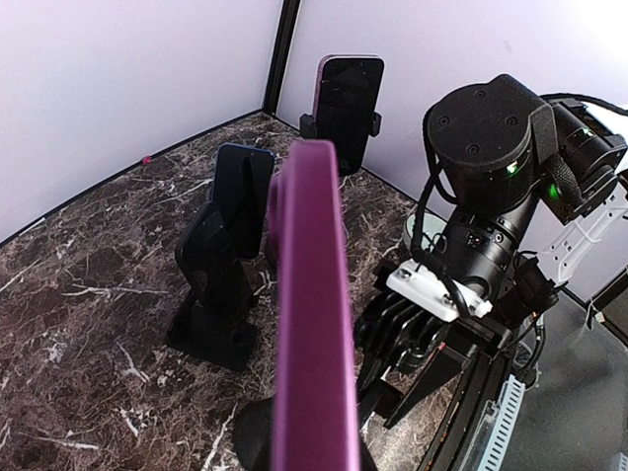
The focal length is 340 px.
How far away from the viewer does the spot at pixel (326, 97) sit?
30.1 centimeters
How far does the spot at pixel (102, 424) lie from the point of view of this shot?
30.7 centimeters
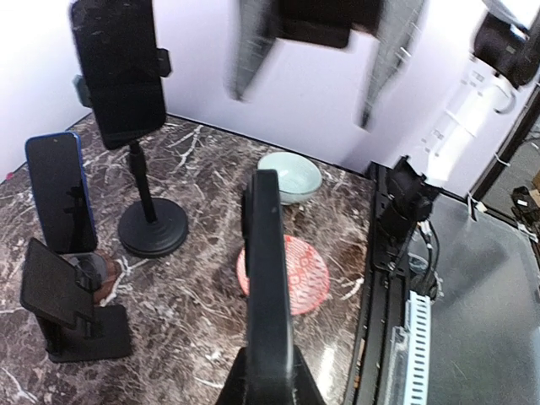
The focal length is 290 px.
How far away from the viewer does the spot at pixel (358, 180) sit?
60.4 centimeters
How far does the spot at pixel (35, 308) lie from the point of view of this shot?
17.1 centimeters
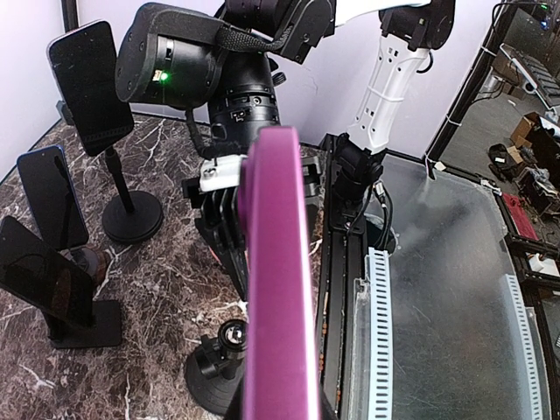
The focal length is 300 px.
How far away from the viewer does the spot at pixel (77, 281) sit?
28.8 centimeters
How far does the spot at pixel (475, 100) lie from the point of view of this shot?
56.9 centimeters
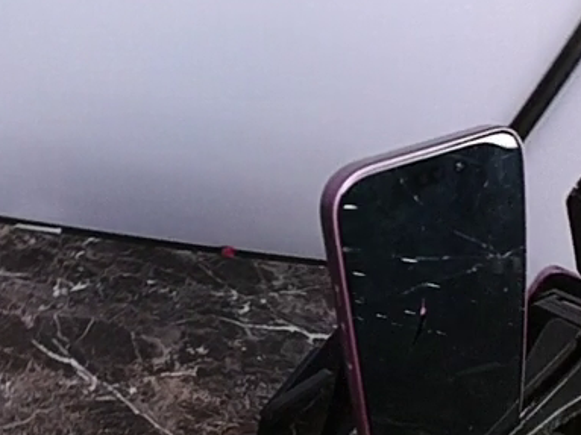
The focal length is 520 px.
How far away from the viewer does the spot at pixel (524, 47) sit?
75.1 centimeters
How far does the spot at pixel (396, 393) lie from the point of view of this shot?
15.3 centimeters
